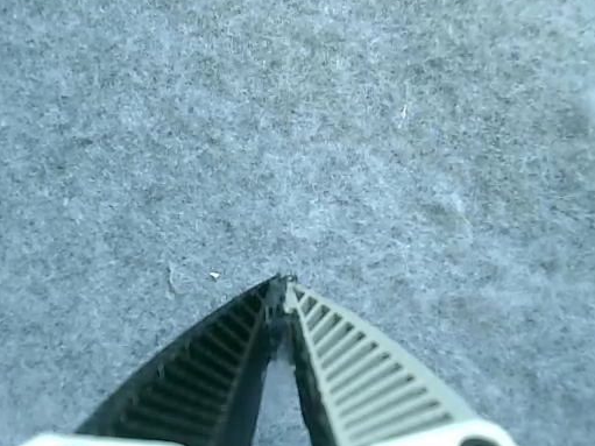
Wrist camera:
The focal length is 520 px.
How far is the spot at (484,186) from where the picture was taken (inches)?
Approximately 6.2 in.

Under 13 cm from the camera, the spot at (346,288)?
no

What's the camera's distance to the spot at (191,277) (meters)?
Depth: 0.170 m.

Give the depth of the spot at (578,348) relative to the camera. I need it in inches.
I'd say 6.1 in.

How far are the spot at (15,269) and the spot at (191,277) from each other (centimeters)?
Roughly 5.9 cm in a straight line.

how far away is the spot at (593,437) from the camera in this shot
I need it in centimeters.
Somewhere near 15.3 cm.

